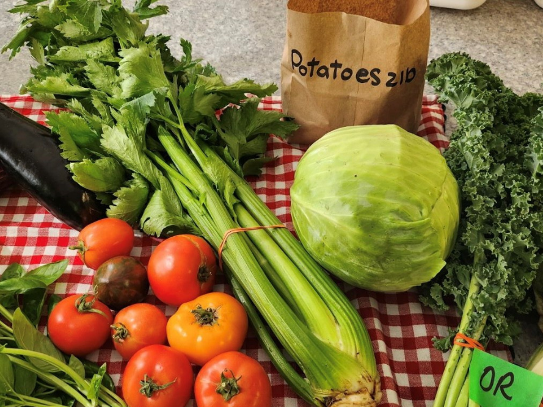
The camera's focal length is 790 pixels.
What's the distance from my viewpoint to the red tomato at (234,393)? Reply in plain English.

Relative to the camera, the red tomato at (234,393) sits at a depth of 27.1 in.

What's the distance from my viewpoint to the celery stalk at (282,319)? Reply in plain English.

Relative to the camera, the celery stalk at (282,319) sits at a depth of 29.4 in.

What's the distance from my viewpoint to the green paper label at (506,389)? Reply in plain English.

Relative to the camera, the green paper label at (506,389) sits at a depth of 27.8 in.

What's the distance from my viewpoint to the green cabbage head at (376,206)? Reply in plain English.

Relative to the camera, the green cabbage head at (376,206) sits at a depth of 28.3 in.

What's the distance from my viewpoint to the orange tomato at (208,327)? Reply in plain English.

Relative to the camera, the orange tomato at (208,327) sits at a depth of 29.1 in.

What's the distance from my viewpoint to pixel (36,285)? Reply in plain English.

Relative to the camera, pixel (36,285) sits at a depth of 31.1 in.

